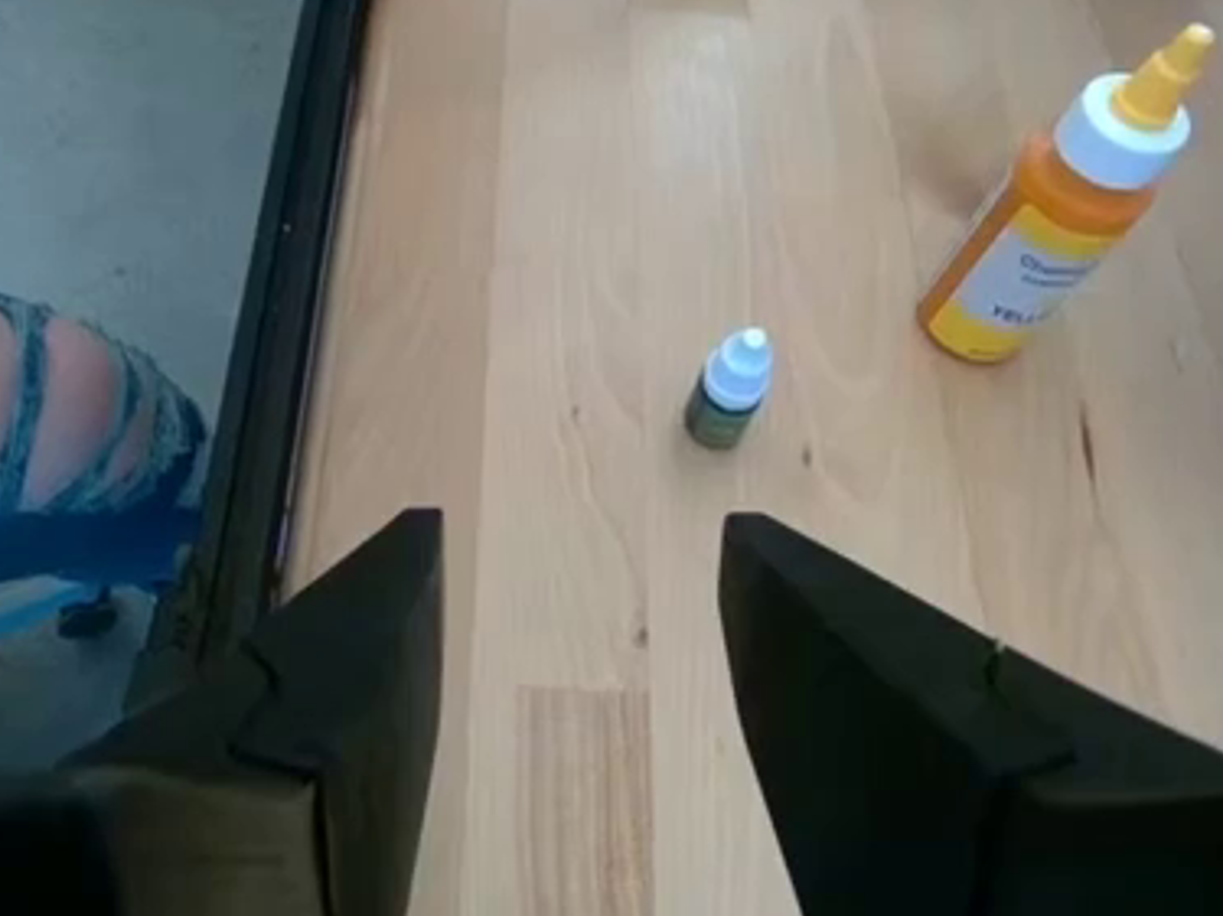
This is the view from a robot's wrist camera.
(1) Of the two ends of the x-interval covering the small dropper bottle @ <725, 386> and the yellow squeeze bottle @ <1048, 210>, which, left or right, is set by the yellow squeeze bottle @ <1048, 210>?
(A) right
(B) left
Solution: (A) right
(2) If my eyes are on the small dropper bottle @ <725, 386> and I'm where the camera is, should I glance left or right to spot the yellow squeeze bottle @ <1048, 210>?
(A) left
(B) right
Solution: (B) right
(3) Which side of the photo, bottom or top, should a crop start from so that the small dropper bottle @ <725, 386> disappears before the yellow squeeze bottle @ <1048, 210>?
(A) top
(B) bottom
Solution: (B) bottom
